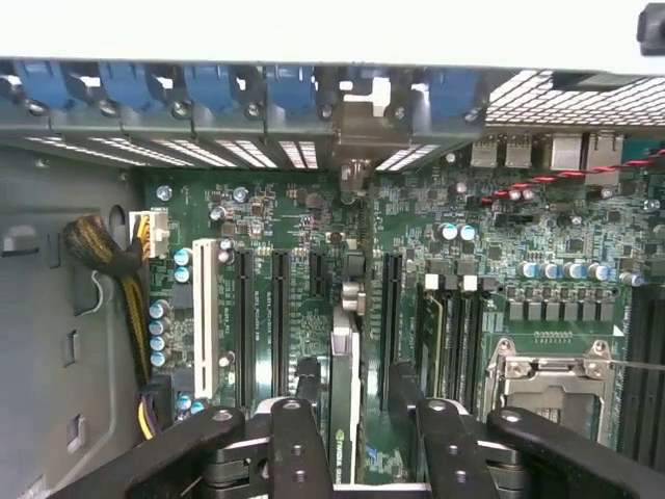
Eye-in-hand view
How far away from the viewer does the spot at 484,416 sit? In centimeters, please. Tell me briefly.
The spot at 484,416 sits about 23.6 centimetres away.

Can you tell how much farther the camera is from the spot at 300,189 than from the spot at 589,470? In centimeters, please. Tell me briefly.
That's about 14.2 centimetres.

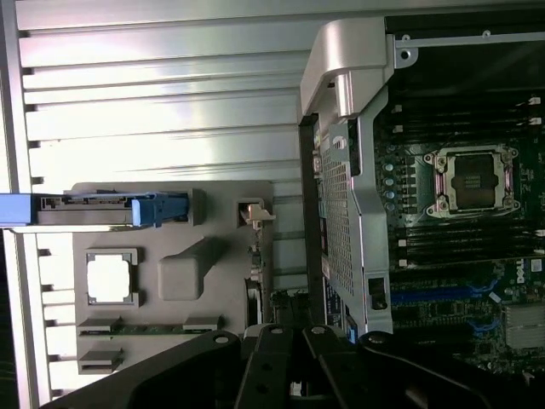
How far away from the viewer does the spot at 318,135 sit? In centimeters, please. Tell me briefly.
The spot at 318,135 sits about 32.9 centimetres away.

